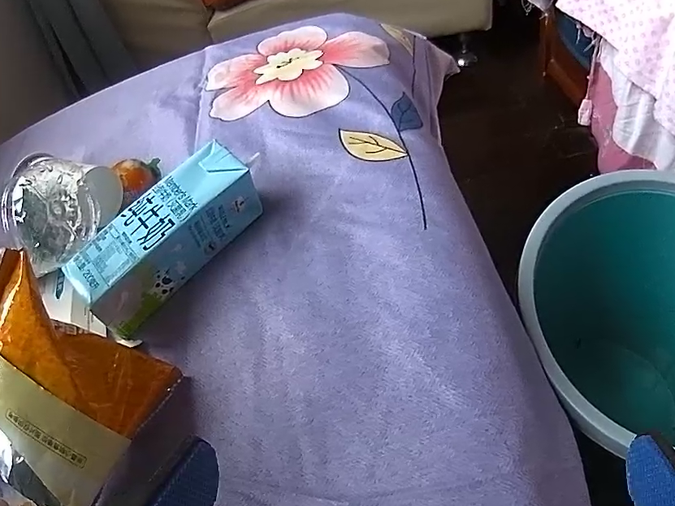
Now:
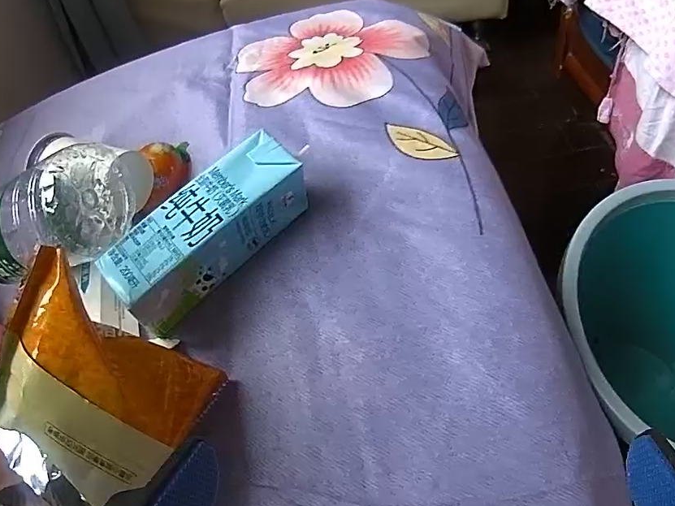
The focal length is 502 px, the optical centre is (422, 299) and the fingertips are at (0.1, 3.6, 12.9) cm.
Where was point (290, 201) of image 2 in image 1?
[242, 206]
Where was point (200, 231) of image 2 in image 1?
[154, 235]
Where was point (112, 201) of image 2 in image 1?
[79, 212]
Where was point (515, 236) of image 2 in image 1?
[463, 230]
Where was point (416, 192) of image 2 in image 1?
[364, 193]
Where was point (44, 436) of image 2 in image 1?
[6, 422]
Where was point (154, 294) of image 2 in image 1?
[113, 295]
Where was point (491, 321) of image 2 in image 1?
[430, 312]
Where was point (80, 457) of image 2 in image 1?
[35, 440]
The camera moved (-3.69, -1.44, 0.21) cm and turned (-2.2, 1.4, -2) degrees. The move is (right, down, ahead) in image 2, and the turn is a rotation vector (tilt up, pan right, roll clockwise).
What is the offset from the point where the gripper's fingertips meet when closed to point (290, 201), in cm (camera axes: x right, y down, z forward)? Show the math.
Same point in image 1: (242, 206)
Lens distortion: too large to triangulate
Estimated depth ≈ 27.5 cm
Right of the camera ≈ -7.5 cm
Down from the camera ≈ -5.6 cm
From the fingertips = (right, down, depth) - fingertips = (-7.5, -5.6, 27.5) - (0.1, 3.6, 12.9) = (-7.6, -9.2, 14.6) cm
Between the fingers? no
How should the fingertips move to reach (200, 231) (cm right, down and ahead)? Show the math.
Same point in image 1: (154, 235)
Lens distortion: too large to triangulate
Estimated depth ≈ 23.7 cm
Right of the camera ≈ -11.3 cm
Down from the camera ≈ -3.5 cm
From the fingertips = (right, down, depth) - fingertips = (-11.3, -3.5, 23.7) - (0.1, 3.6, 12.9) = (-11.4, -7.1, 10.8) cm
Between the fingers? no
